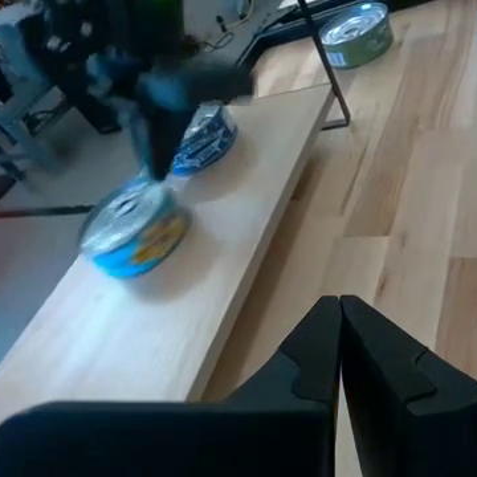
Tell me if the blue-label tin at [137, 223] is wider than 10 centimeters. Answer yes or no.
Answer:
No
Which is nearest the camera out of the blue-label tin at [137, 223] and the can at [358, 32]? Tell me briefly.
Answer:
The nearer one is the blue-label tin.
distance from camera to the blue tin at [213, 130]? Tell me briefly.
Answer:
39 centimeters or so.
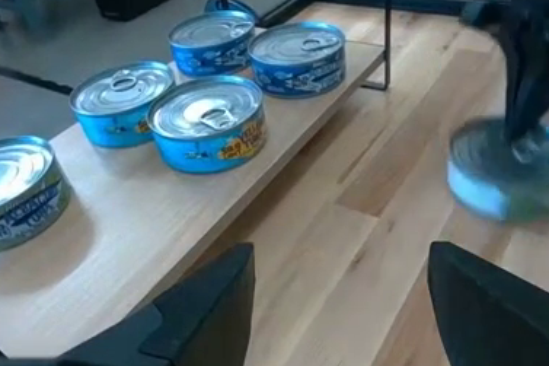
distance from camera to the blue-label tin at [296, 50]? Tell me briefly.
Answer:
40 centimeters or so.
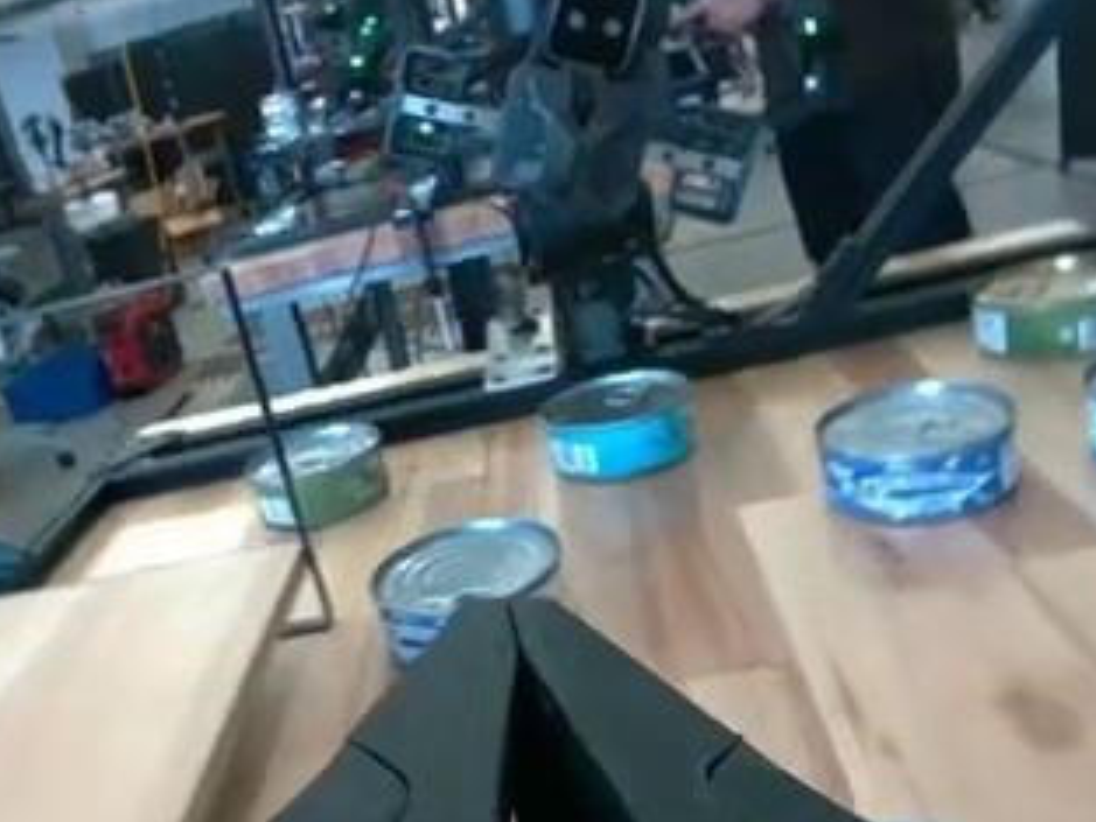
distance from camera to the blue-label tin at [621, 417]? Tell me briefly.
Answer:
61 centimeters or so.
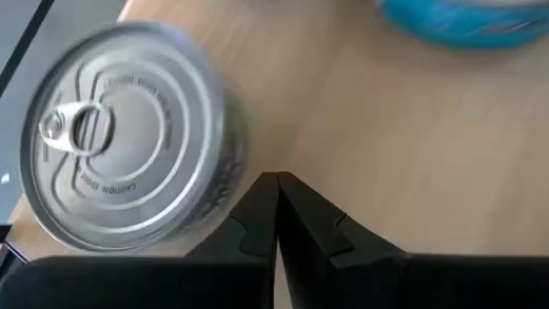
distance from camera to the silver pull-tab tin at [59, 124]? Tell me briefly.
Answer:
12 centimeters or so.
